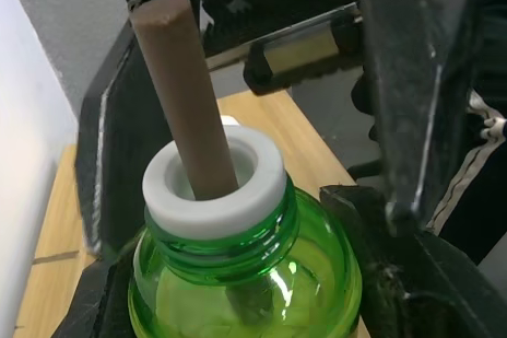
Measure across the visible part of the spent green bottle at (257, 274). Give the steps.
Real span ≈ 4.0 cm
Endpoints: (133, 260), (360, 286)
Span in the image = √((360 − 133)² + (286 − 260)²) = 228 px
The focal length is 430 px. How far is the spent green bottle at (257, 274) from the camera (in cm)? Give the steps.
Distance = focal length × real span / span in the image = 430 × 4.0 / 228 = 7.5 cm
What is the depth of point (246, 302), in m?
0.07
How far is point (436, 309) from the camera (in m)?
0.06
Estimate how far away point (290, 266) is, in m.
0.07
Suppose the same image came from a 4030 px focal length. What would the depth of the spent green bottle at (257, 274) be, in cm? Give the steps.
Distance = focal length × real span / span in the image = 4030 × 4.0 / 228 = 70.7 cm
